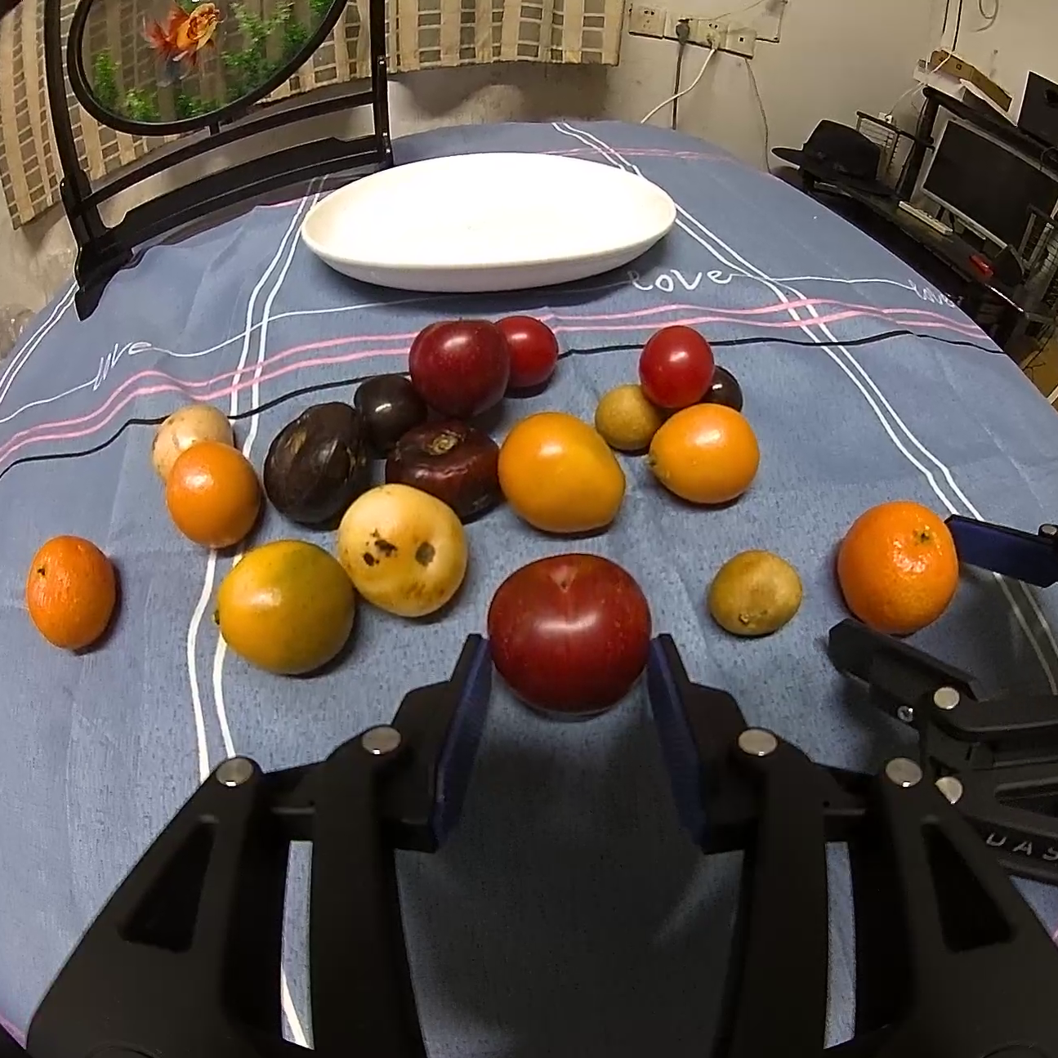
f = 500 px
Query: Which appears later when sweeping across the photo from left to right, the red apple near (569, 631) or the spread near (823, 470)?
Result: the spread
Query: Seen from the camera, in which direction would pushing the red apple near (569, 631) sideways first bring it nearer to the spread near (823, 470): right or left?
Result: right
